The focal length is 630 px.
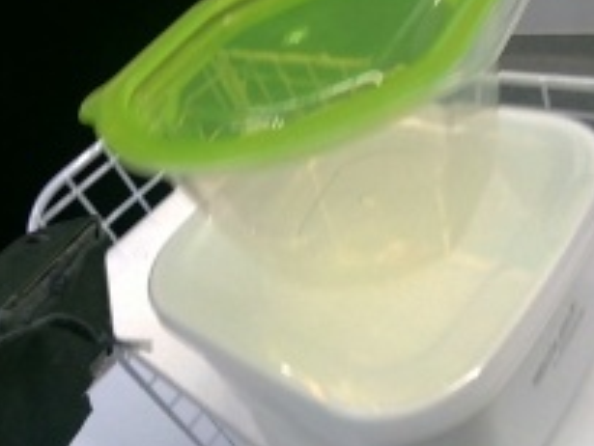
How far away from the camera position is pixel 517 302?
0.149 metres

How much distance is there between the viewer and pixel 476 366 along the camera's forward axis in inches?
5.49

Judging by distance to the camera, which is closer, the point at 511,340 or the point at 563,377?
the point at 511,340

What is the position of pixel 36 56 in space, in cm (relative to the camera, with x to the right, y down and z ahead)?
(-44.7, -28.7, 108.7)

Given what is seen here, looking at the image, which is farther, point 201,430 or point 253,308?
point 201,430

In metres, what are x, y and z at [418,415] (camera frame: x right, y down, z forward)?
(0.027, 0.042, 0.137)

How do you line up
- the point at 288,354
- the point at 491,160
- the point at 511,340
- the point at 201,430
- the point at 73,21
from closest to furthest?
the point at 511,340
the point at 288,354
the point at 491,160
the point at 201,430
the point at 73,21

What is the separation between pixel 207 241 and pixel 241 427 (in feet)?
0.229

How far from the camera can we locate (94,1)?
112.0cm

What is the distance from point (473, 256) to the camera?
0.541ft

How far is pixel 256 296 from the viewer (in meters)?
0.186

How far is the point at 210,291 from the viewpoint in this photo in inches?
7.64

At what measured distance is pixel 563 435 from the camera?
179 millimetres

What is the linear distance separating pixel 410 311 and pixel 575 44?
1815mm

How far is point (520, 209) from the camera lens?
0.170 m

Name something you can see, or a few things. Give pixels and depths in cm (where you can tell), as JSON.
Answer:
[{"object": "tub", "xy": [456, 354], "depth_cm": 14.4}, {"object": "lidded cup", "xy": [311, 50]}]

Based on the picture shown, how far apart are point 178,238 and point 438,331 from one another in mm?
103
